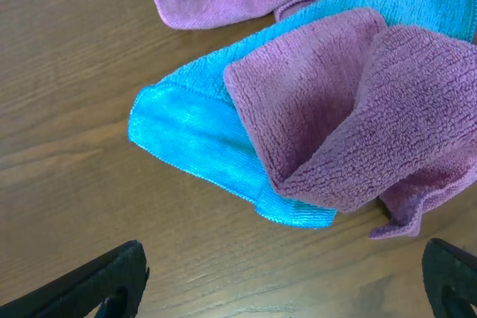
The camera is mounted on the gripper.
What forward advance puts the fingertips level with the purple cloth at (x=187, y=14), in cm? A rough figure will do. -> 21cm.
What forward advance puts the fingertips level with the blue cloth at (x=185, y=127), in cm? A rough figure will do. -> 16cm.
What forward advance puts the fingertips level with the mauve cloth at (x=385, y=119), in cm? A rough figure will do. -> 7cm.
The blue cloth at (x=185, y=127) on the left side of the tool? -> Yes.
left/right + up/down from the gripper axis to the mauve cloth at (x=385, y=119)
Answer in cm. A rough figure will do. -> 5cm to the right, 3cm up.
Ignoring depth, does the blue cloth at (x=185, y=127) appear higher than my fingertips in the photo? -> Yes.
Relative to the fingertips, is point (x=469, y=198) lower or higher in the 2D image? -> Higher.
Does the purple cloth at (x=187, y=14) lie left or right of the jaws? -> Left.
